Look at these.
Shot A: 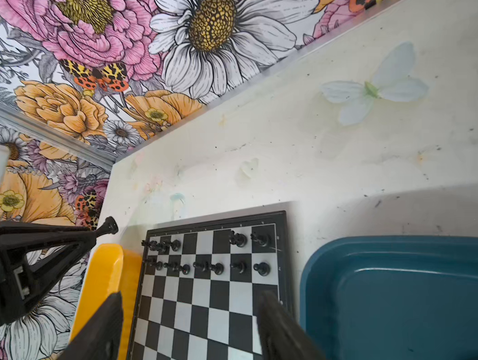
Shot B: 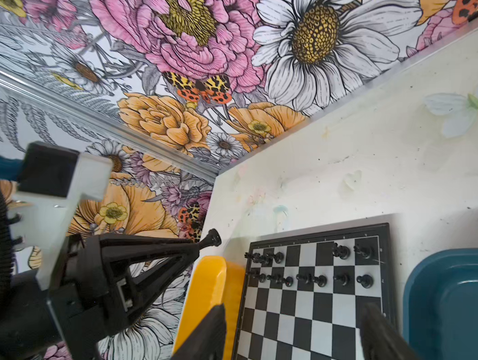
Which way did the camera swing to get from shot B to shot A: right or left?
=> right
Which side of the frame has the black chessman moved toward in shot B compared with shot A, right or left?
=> right
